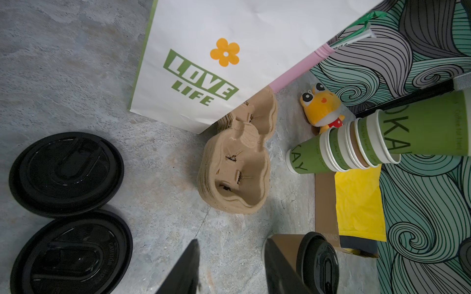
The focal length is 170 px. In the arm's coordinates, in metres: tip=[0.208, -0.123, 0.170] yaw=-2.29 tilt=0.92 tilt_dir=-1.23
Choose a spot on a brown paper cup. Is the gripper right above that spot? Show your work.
Brown paper cup: pixel (285, 245)
Where the gripper would land: (163, 223)
Offset right in the picture: about 0.181 m
Offset up in the picture: about -0.037 m
Picture right, in the arm's axes = (cos(yaw), sin(yaw)) = (cos(-2.29), sin(-2.29)) = (-0.659, -0.752)
Picture up, in the arm's axes = (-sin(yaw), cos(yaw)) = (0.752, -0.659)
Move = offset right * picture right + offset up * picture up = 0.181 * (-0.659, -0.752) + (-0.037) * (0.752, -0.659) = (-0.147, -0.112) m
New position = tip + move = (0.208, -0.123) + (-0.147, -0.112) = (0.061, -0.235) m
Distance to move = sqrt((-0.147)^2 + (-0.112)^2) = 0.185 m
Lined up (within 0.02 m)? 0.185 >= 0.02, so no
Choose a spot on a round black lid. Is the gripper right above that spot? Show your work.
Round black lid: pixel (319, 262)
Where the gripper would land: (163, 223)
Offset right in the picture: about 0.193 m
Offset up in the picture: about -0.050 m
Picture right, in the arm's axes = (cos(yaw), sin(yaw)) = (cos(-2.29), sin(-2.29)) = (-0.659, -0.752)
Picture up, in the arm's axes = (-sin(yaw), cos(yaw)) = (0.752, -0.659)
Move = offset right * picture right + offset up * picture up = 0.193 * (-0.659, -0.752) + (-0.050) * (0.752, -0.659) = (-0.165, -0.112) m
New position = tip + move = (0.208, -0.123) + (-0.165, -0.112) = (0.043, -0.235) m
Distance to move = sqrt((-0.165)^2 + (-0.112)^2) = 0.199 m
Lined up (within 0.02 m)? 0.199 >= 0.02, so no
